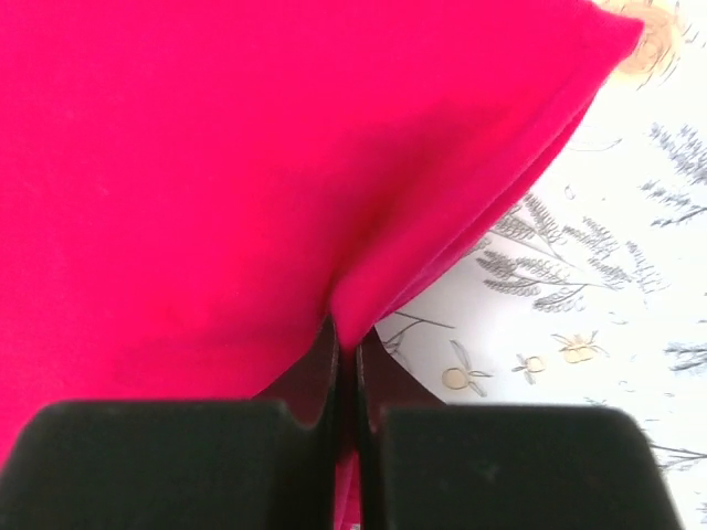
how far pixel (52, 287) from pixel (234, 39)
[mm] No need to be exact. Tell me briefly. Roughly 115 mm in a straight line.
which of pixel (52, 287) and pixel (389, 24) does the camera see from farther away
Answer in a sentence. Pixel (52, 287) is deeper.
how far apart pixel (389, 24) and pixel (529, 192)
[mm] No need to be exact. Tell me briefly. ~71 mm
Now find how far pixel (146, 301) is from pixel (170, 38). [mm] No need to be exact. Answer in a sentence. I get 93 mm.
